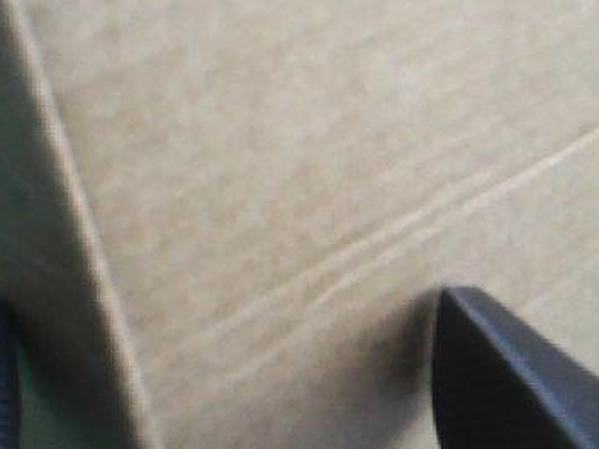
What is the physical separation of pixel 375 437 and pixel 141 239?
59 millimetres

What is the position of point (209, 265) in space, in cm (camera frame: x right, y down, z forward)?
(-1.0, 0.5, 9.6)

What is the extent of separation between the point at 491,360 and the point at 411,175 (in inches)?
1.01

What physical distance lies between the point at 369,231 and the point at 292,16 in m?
0.033

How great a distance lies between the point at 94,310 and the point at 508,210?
0.068m

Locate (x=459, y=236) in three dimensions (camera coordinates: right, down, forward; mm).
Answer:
(23, 2, 125)

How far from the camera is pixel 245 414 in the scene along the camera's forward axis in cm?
10.9

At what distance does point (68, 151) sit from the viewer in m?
0.078

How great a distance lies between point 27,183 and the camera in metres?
0.086

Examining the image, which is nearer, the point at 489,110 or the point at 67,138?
the point at 67,138

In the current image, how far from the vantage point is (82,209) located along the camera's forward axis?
8.2cm

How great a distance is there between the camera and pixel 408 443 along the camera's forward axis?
137 millimetres

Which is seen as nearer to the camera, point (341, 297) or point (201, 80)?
point (201, 80)

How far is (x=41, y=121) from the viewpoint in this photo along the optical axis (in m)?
0.076

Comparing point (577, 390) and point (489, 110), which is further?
point (489, 110)

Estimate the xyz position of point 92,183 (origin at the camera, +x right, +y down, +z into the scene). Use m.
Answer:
(-0.020, -0.004, 0.081)

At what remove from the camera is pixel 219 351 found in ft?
0.335

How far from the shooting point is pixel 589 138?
13.8cm

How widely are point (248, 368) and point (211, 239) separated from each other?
0.020 meters

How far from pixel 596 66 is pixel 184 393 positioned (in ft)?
0.262

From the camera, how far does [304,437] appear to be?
12.0 cm
